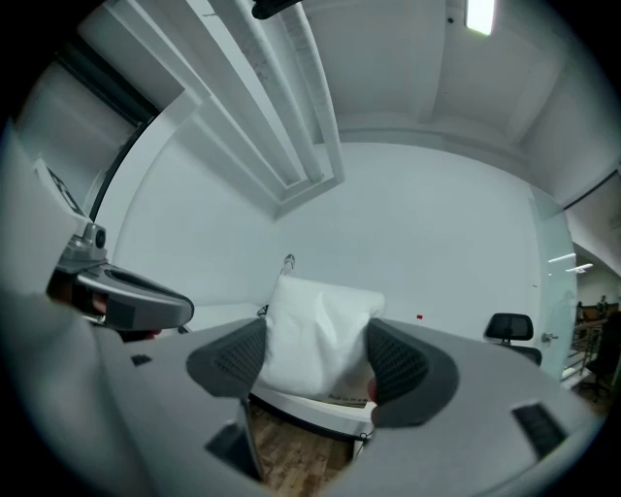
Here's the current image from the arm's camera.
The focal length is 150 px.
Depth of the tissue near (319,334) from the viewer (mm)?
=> 88 millimeters
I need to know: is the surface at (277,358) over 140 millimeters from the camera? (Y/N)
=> N
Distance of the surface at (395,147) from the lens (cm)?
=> 109.4 centimeters
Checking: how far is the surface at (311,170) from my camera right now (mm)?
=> 1109 millimeters
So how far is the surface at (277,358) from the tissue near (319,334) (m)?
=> 0.035 meters
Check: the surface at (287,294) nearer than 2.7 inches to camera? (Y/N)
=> N
